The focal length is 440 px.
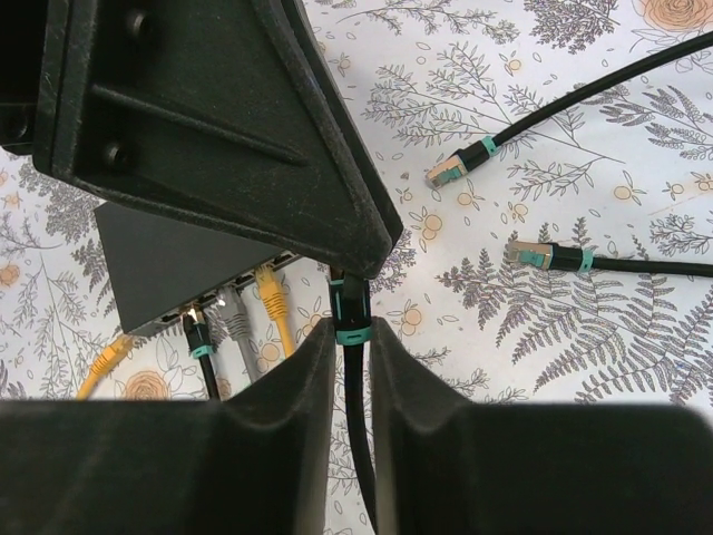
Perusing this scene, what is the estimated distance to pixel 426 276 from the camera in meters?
0.267

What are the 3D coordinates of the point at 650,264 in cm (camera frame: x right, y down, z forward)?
(15.5, -0.4, 22.9)

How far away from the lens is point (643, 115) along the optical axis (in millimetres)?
254

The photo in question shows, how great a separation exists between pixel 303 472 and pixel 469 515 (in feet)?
0.118

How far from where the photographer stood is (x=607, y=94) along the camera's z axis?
0.262m

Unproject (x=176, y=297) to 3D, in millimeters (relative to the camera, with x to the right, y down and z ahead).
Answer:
(-116, 16, 281)

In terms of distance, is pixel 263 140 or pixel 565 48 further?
pixel 565 48

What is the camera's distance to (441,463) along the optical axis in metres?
0.041

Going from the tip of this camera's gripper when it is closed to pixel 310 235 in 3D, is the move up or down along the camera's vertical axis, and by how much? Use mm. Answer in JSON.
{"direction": "up", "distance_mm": 29}

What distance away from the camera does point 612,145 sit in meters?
0.255

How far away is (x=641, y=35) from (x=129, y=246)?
0.355 metres

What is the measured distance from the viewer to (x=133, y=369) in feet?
1.004

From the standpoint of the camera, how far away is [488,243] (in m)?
0.261

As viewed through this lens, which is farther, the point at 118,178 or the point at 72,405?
the point at 118,178

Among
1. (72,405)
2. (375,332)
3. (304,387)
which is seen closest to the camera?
(72,405)

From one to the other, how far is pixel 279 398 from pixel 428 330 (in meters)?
0.188

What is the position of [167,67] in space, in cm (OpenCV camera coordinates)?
(-4.4, -4.7, 10.1)

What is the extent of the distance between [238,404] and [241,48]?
0.078m

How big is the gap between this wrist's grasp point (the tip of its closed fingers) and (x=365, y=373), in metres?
0.121

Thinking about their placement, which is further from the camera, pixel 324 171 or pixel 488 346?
pixel 488 346

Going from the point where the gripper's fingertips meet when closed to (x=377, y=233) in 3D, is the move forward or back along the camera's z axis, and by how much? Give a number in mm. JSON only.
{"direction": "back", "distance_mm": 32}

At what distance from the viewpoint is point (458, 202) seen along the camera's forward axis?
0.272m

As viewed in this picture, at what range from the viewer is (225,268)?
10.85 inches

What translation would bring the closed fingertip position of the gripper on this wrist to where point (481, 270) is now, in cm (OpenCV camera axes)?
(7.5, -2.0, 11.0)

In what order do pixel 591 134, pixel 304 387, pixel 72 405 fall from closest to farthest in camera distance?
pixel 72 405, pixel 304 387, pixel 591 134

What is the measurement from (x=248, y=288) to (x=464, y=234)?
14.5 centimetres

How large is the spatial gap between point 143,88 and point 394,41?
9.92 inches
